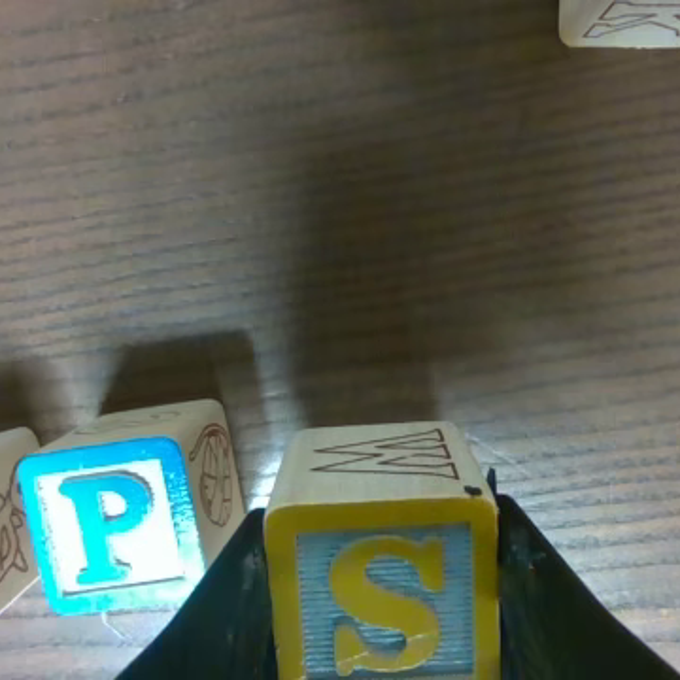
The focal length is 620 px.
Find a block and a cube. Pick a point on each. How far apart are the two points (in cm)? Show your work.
Block: at (380, 512), depth ≈ 7.7 cm
Cube: at (133, 484), depth ≈ 10.5 cm
Offset in the image plane ≈ 4.2 cm
Depth offset = 10.5 − 7.7 = 2.8 cm
Straight-line distance = √(offset in the image plane² + depth offset²) = √(4.2² + 2.8²) = 5.0 cm
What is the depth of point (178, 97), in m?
0.13
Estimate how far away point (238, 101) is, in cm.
12.6
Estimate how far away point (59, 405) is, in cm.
13.5
